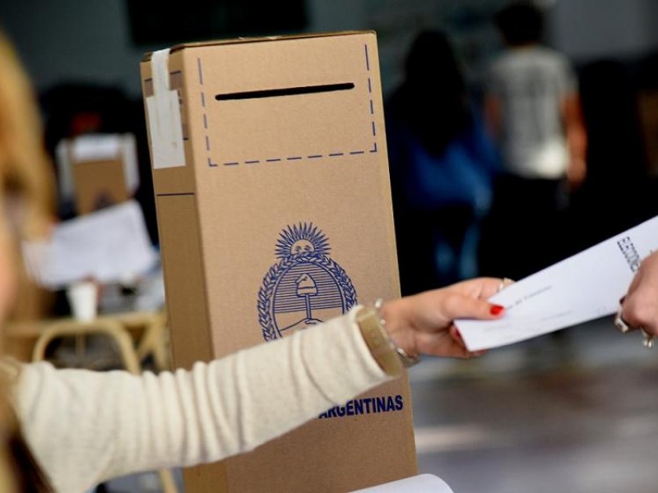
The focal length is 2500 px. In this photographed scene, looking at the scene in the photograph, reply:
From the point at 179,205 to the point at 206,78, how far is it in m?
0.24

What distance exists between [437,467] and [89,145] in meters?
1.79

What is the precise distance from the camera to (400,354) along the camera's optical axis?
268 centimetres

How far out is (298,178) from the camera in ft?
11.3

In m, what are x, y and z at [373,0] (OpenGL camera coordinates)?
(0.30, 1.70, -17.25)

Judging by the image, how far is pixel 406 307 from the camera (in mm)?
2678

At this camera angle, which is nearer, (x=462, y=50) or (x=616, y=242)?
(x=616, y=242)

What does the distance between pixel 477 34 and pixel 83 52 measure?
115 inches

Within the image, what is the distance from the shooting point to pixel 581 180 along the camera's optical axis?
480 inches

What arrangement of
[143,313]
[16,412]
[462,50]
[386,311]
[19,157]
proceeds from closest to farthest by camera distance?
[19,157] < [16,412] < [386,311] < [143,313] < [462,50]

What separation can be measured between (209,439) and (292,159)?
42.2 inches

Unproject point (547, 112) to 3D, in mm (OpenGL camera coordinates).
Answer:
(989, 609, -11318)

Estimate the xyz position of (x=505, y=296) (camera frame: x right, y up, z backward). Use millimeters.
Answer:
(193, -54, -2728)

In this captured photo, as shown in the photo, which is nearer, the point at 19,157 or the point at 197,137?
the point at 19,157

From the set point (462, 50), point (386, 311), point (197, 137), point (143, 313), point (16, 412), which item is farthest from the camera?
point (462, 50)

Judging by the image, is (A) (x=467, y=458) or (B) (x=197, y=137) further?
(A) (x=467, y=458)

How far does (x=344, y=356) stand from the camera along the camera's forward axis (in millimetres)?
2449

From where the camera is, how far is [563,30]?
16462mm

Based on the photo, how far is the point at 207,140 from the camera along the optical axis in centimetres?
338

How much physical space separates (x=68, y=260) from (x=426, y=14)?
367 inches

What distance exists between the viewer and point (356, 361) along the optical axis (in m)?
2.45

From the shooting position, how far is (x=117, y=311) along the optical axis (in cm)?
748

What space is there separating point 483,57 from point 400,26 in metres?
0.63
